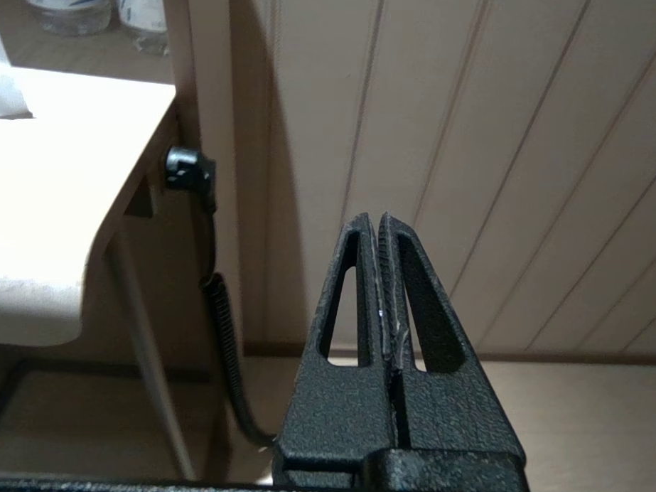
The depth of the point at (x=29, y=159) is 28 centimetres.
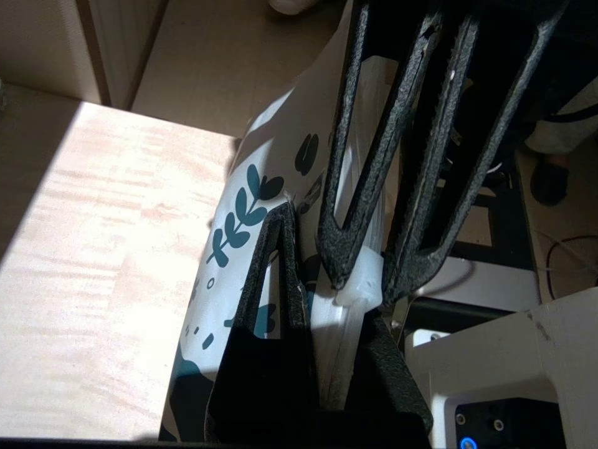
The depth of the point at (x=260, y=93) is 144 centimetres.
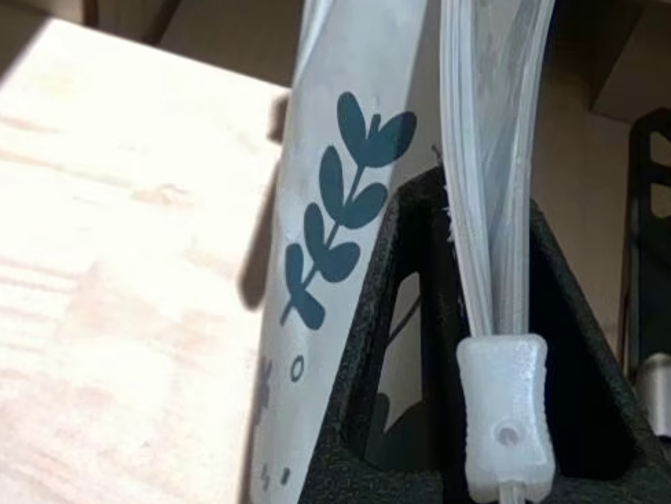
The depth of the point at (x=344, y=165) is 15 centimetres.
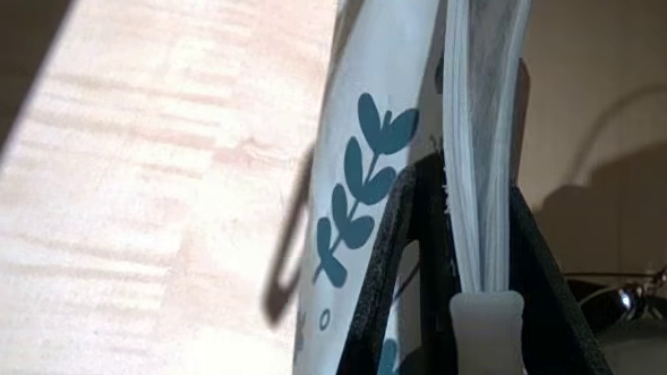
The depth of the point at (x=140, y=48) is 32 centimetres.
